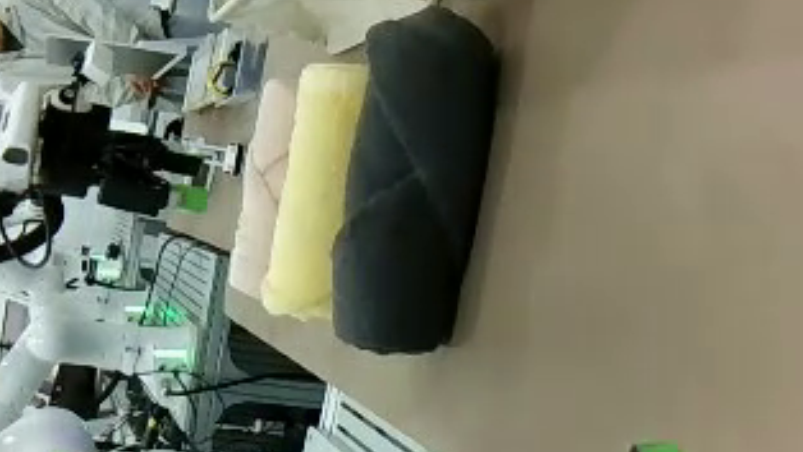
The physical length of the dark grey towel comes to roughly 0.215 m.
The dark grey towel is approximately 0.085 m in width.
